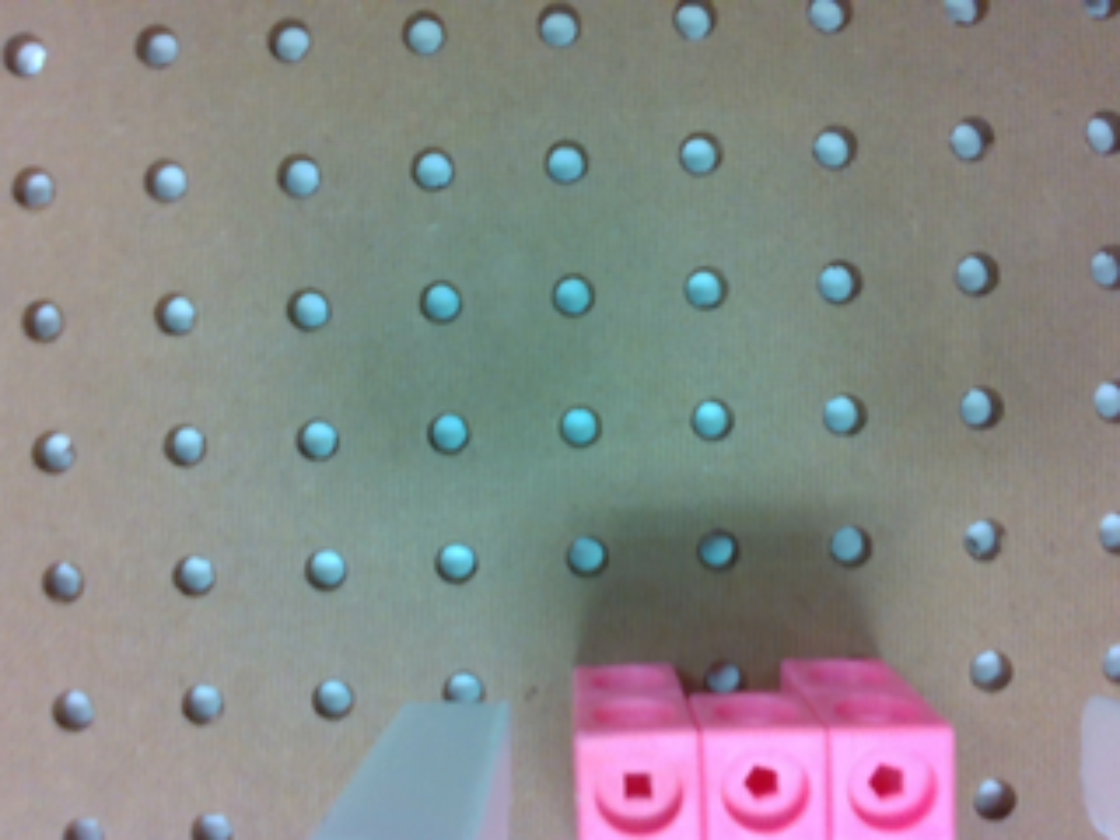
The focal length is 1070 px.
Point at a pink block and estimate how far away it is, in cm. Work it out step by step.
Pixel: (764, 761)
Edge pixels: (703, 768), (822, 764)
Span in pixels = sqrt((822 - 703)^2 + (768 - 764)^2) = 119 px
True span ≈ 1.8 cm
Depth = focal length * true span / span in pixels = 1070 * 1.8 / 119 = 16.2 cm
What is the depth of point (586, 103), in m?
0.20
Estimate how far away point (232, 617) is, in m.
0.21
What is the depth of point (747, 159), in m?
0.20
